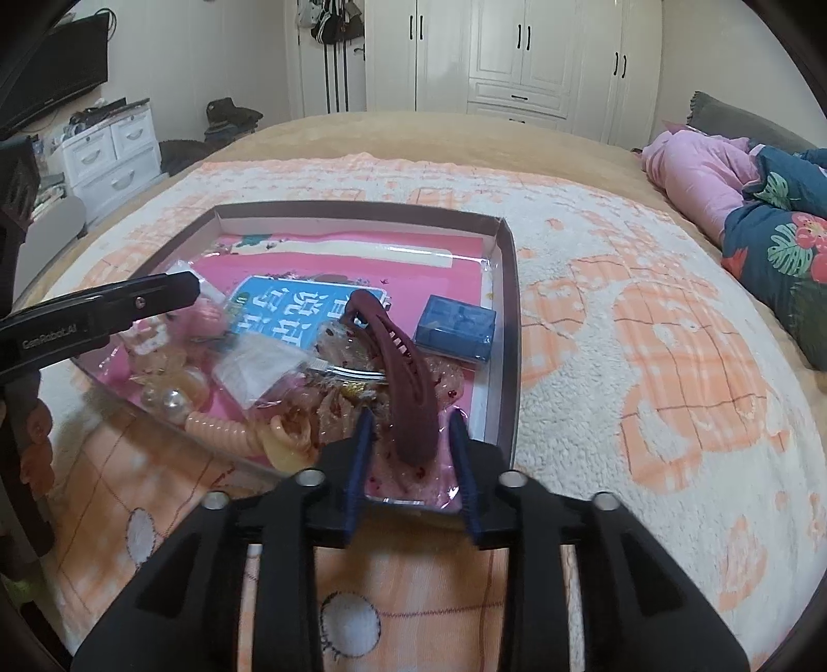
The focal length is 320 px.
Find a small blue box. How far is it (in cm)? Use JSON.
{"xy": [455, 329], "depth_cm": 16.6}
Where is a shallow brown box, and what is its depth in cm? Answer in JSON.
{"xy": [509, 290], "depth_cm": 18.5}
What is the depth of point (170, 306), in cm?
12.5
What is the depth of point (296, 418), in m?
0.128
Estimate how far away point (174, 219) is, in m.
0.349
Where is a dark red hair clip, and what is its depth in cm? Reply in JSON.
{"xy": [398, 372], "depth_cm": 13.2}
